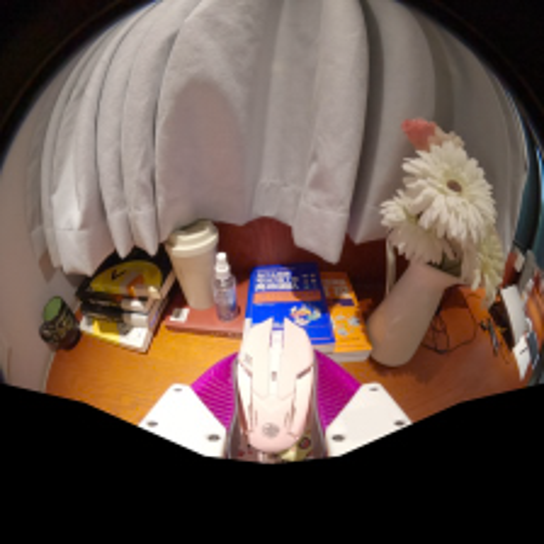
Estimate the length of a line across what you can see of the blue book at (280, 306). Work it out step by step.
Physical span ≈ 14.6 cm
Edges: (246, 306), (326, 306)
Span in the image = 326 − 246 = 80 px
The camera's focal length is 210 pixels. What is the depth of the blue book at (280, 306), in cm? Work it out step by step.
Distance = focal length × physical span ÷ span in the image = 210 × 14.6 ÷ 80 = 38.3 cm
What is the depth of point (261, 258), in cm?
46.3
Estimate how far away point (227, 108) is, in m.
0.200
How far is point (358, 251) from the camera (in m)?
0.455
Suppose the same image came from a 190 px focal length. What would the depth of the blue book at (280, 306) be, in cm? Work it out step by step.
Distance = focal length × physical span ÷ span in the image = 190 × 14.6 ÷ 80 = 34.7 cm
